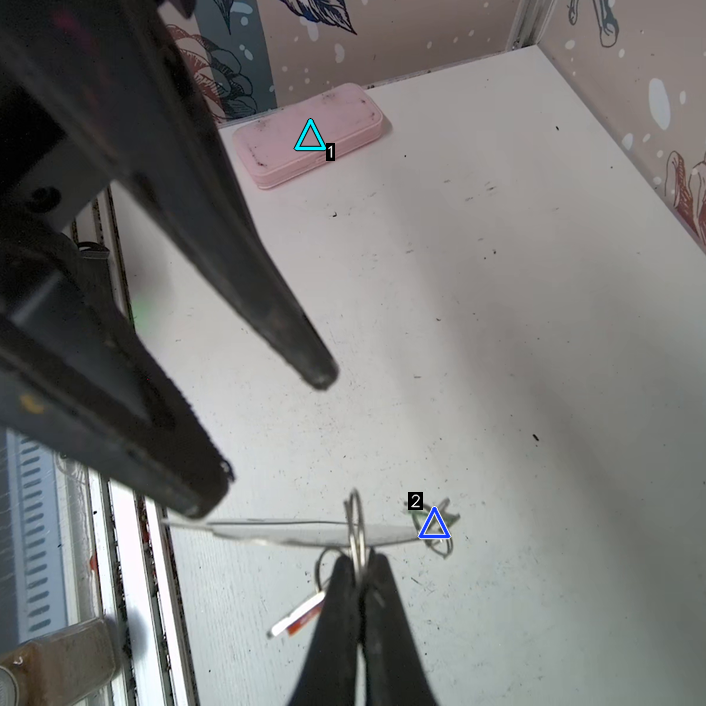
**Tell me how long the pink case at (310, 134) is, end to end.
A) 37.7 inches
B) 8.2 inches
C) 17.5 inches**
B) 8.2 inches

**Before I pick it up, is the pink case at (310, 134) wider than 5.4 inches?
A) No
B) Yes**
A) No

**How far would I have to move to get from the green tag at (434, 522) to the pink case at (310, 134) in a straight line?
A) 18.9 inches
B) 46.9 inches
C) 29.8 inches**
A) 18.9 inches

